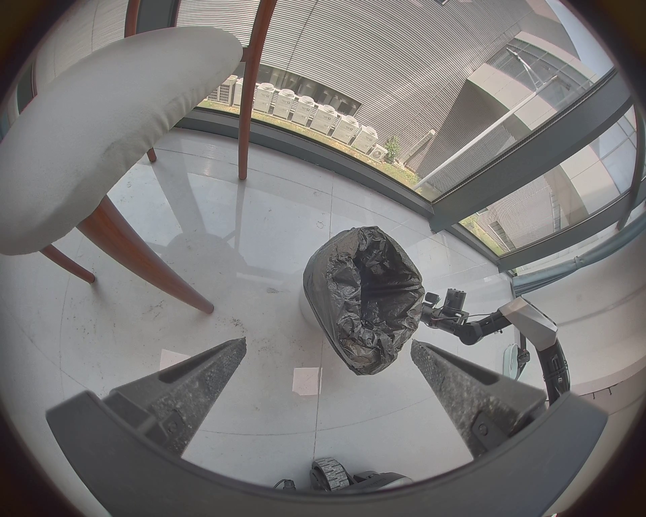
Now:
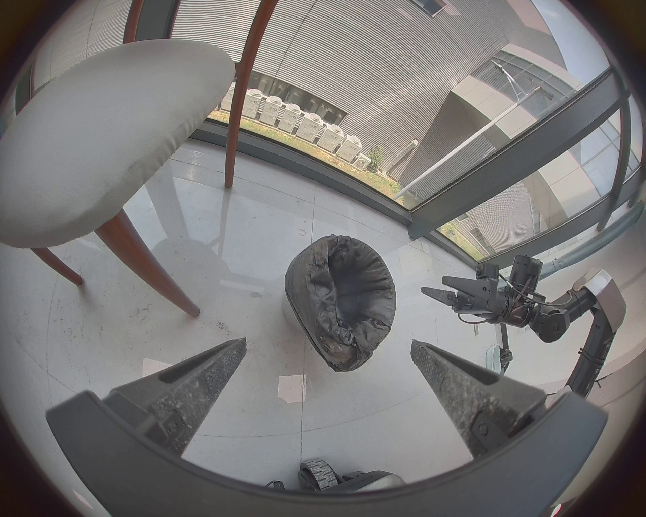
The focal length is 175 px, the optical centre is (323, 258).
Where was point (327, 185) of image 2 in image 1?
[345, 176]
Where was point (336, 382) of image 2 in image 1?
[355, 381]
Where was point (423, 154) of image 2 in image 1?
[441, 144]
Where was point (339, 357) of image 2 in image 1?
[362, 361]
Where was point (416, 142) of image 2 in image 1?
[433, 132]
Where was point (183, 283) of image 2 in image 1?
[197, 279]
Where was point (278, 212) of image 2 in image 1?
[294, 204]
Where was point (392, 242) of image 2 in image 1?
[413, 235]
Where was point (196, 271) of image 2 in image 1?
[210, 266]
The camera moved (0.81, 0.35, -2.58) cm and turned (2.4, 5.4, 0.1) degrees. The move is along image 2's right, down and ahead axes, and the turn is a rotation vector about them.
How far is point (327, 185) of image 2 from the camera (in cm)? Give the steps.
Match in image 1: (345, 176)
Lens distortion: small
With the camera's turn undone = (345, 176) rotated by (-2.4, -5.4, -0.1) degrees = (328, 185)
Shift in x = 328 - 327 = 1 px, too small to triangulate
Depth by eye ≈ 76.6 cm
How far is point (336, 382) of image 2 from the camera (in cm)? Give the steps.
Match in image 1: (355, 381)
Lens distortion: too large to triangulate
Depth by eye ≈ 47.8 cm
